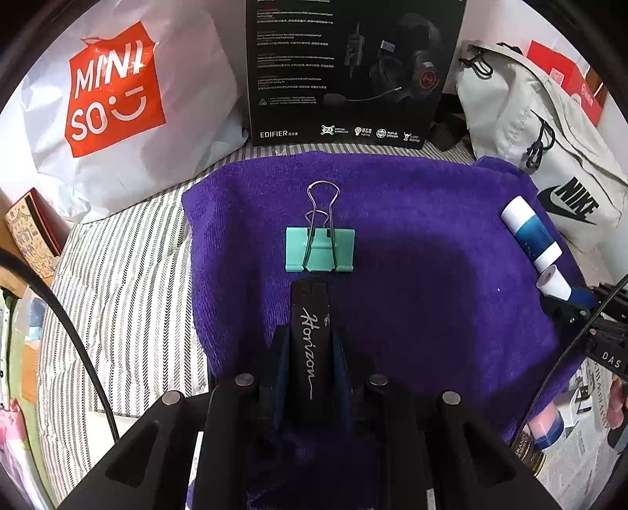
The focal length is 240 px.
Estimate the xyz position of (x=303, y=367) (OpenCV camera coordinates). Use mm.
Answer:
(-3, 46, 110)

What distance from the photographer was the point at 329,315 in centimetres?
12.4

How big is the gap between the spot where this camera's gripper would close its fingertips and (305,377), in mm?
28

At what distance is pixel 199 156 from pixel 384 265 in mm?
184

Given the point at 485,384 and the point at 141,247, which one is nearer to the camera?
the point at 485,384

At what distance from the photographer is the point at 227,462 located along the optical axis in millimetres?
42

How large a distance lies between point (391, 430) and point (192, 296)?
102mm

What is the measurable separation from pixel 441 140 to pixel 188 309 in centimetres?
36.0

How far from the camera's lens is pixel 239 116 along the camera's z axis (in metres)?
0.201

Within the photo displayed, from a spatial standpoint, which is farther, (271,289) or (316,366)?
(271,289)

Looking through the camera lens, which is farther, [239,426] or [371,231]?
[371,231]

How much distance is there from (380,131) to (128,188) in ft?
0.872

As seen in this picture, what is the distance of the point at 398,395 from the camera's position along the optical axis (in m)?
0.067

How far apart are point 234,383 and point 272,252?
9.5 cm

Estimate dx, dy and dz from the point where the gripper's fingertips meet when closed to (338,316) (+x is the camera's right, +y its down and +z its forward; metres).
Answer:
(0.017, -0.009, 0.005)

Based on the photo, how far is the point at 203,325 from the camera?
0.316 feet

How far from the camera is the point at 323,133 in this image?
230 millimetres

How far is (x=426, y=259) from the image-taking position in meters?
0.160

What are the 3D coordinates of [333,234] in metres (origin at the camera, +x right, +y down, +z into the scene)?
(0.014, -0.023, 0.140)

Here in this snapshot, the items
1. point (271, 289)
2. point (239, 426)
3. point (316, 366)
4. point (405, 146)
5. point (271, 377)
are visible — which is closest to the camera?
point (239, 426)

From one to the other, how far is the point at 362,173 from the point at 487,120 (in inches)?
8.61

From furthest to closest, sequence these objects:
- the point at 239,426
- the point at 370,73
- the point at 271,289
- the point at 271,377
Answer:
the point at 370,73 → the point at 271,289 → the point at 271,377 → the point at 239,426

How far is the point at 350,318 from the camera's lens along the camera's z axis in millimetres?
136

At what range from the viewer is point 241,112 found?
0.661 feet

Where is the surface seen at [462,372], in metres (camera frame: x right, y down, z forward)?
(0.094, 0.062, 0.118)

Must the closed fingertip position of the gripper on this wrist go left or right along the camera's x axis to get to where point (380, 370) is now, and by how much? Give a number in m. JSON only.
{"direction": "right", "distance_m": 0.039}

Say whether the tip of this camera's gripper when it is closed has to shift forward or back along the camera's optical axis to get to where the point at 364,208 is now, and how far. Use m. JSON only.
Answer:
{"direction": "forward", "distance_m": 0.050}
